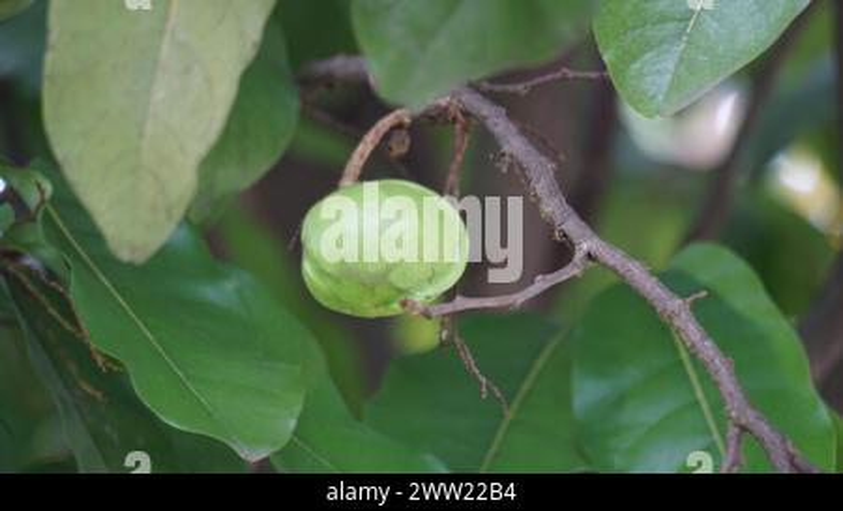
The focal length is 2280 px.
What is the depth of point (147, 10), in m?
0.575
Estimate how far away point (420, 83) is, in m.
0.557
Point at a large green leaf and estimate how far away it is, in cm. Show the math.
Pixel: (190, 334)
Edge pixels: (45, 216), (295, 422)
Span in pixels = sqrt((295 - 45)^2 + (422 - 216)^2) = 324 px
Actual span: about 9.5 cm
Distance = focal length * actual span / span in pixels = 2280 * 9.5 / 324 = 66.9 cm
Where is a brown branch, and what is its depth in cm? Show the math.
Pixel: (630, 274)
Edge pixels: (461, 90), (802, 468)
Span in pixels = sqrt((802 - 461)^2 + (468 - 90)^2) = 509 px
Actual span: about 12.7 cm
Distance = focal length * actual span / span in pixels = 2280 * 12.7 / 509 = 56.9 cm
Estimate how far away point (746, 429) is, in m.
0.541
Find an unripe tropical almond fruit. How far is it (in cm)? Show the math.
Pixel: (383, 248)
Edge pixels: (302, 261), (467, 234)
Span in pixels = sqrt((467 - 302)^2 + (261 - 234)^2) = 167 px
Actual span: about 4.4 cm
Distance = focal length * actual span / span in pixels = 2280 * 4.4 / 167 = 60.1 cm
